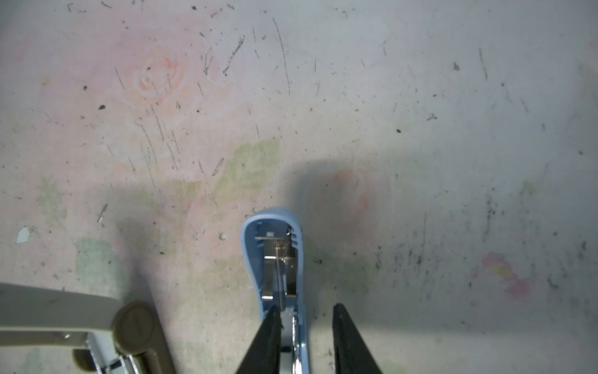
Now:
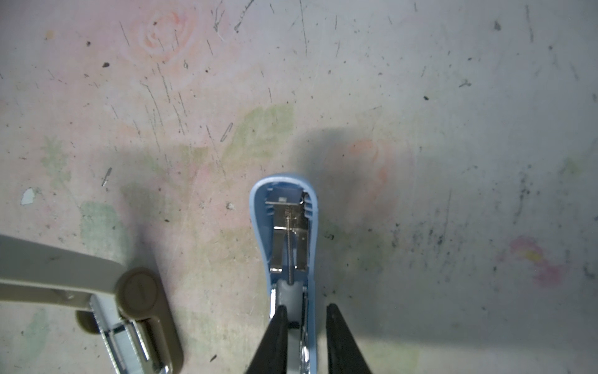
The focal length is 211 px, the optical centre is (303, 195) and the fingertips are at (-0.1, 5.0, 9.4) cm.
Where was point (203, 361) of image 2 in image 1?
out of view
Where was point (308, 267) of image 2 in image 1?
[297, 294]
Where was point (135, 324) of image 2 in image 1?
[131, 359]
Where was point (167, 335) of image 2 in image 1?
[163, 367]
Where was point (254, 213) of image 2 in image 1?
[245, 247]
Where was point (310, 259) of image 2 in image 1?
[298, 286]
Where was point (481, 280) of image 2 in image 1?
[459, 295]
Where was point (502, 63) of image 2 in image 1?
[463, 99]
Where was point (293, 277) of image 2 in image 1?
[284, 303]
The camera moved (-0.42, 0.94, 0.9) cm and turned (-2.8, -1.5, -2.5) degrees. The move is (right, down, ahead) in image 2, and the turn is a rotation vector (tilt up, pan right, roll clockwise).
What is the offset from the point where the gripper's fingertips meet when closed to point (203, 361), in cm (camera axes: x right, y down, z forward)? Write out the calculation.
Match in image 1: out of view, so can't triangulate
Depth ≈ 12.5 cm
Right of the camera ≈ -6.0 cm
Down from the camera ≈ 9.2 cm
From the fingertips = (right, down, depth) − fingertips = (-6.0, 9.2, 12.5) − (-0.1, 5.0, 9.4) = (-5.9, 4.2, 3.1) cm
Would closing now pinch that exact spot? no
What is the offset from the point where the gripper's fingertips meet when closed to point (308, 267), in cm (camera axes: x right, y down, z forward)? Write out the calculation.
Match in image 1: (297, 294)
Lens distortion: small, but non-square pixels can throw off triangulation
Depth ≈ 10.1 cm
Right of the camera ≈ 0.2 cm
Down from the camera ≈ 3.2 cm
From the fingertips = (right, down, depth) − fingertips = (0.2, 3.2, 10.1) − (-0.1, 5.0, 9.4) = (0.3, -1.8, 0.7) cm
Would closing now pinch that exact spot? maybe
